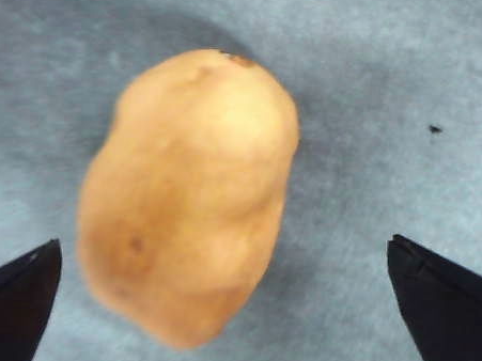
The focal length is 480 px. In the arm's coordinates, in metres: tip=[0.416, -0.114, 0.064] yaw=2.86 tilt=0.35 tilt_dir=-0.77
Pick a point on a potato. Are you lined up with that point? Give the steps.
Potato: at (190, 194)
Spot straight below the gripper: (228, 250)
Gap right in the picture: about -0.009 m
Gap up in the picture: about 0.016 m
Picture right, in the arm's axes = (cos(yaw), sin(yaw)) = (cos(2.86), sin(2.86)) = (-0.961, 0.278)
Picture up, in the arm's axes = (-sin(yaw), cos(yaw)) = (-0.278, -0.961)
Move = gap right * picture right + gap up * picture up = -0.009 * (-0.961, 0.278) + 0.016 * (-0.278, -0.961) = (0.004, -0.018) m
New position = tip + move = (0.416, -0.114) + (0.004, -0.018) = (0.420, -0.132) m
Distance to move = sqrt(0.004^2 + (-0.018)^2) = 0.018 m
Lined up (within 0.02 m)? 0.018 < 0.02, so yes
